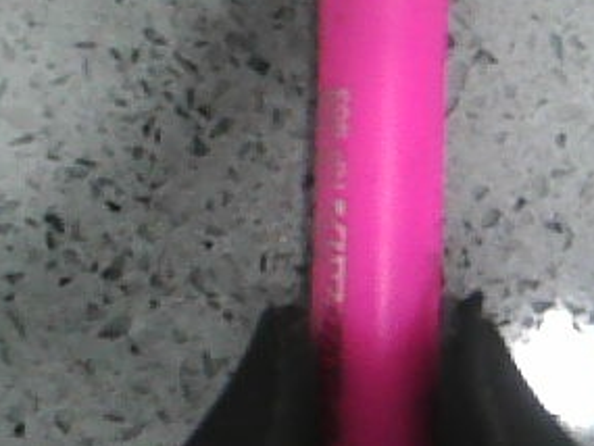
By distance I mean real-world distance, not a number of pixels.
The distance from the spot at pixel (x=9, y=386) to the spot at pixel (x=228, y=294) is 29 mm.
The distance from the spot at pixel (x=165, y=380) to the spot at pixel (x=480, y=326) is 44 mm.
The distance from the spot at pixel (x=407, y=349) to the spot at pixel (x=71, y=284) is 44 mm.
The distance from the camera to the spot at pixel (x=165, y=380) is 135 mm.
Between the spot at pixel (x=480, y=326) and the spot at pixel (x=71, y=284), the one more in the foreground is the spot at pixel (x=480, y=326).
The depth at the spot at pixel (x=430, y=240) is 121 mm.
